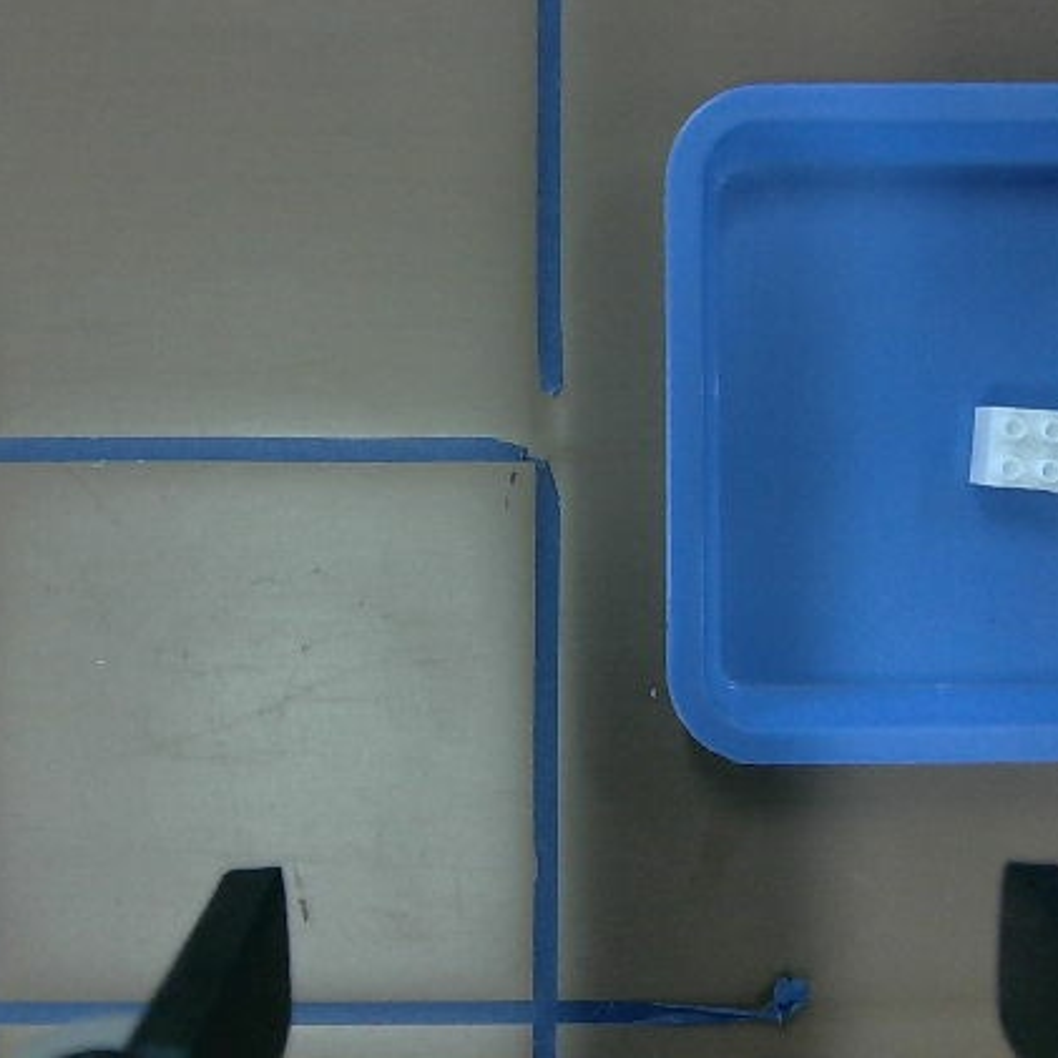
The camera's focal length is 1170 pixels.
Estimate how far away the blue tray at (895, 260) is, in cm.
45.5
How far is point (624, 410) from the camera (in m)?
0.484
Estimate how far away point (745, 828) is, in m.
0.492
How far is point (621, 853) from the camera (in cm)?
49.2
